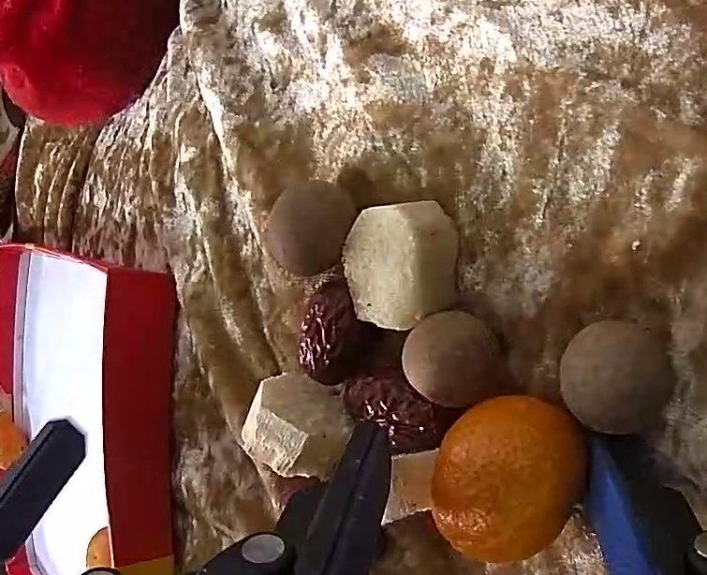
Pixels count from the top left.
The distance from the camera to pixel <347, 364> exceeds that to pixel <359, 548> by 0.062 meters.
Pixel <528, 491> sits 0.100 meters from the camera.
Pixel <97, 399> lies at a distance from pixel <528, 491> of about 0.235 meters.
The difference in camera distance, pixel <97, 480> minus pixel <220, 333>, is 0.077 meters.
From the camera's viewpoint, the farther of pixel <147, 424> and pixel <97, 399> is pixel <97, 399>.
A string stretched from pixel <220, 333> to pixel <97, 480> would measure 0.146 meters.
